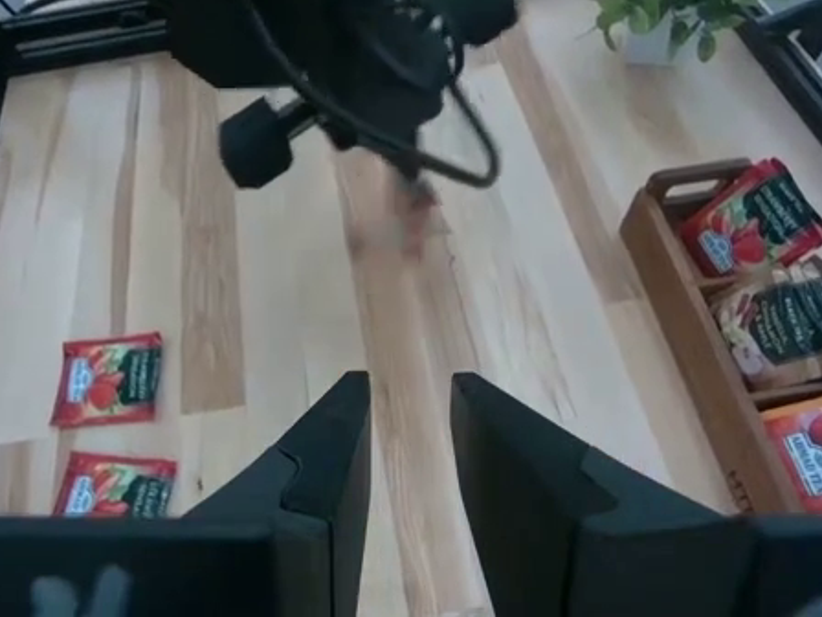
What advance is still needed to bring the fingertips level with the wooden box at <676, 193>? ~35.4 centimeters.
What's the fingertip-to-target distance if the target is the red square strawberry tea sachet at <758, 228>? ~37.7 centimeters.
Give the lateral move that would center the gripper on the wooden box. 23.3 centimeters to the right.
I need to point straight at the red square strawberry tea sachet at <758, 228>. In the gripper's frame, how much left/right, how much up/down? 25.1 centimeters to the right, 4.1 centimeters down.
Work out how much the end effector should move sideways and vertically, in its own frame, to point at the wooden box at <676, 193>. 23.3 centimeters to the right, 3.4 centimeters down.
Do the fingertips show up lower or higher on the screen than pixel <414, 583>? Higher.
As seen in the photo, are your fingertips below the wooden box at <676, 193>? Yes.
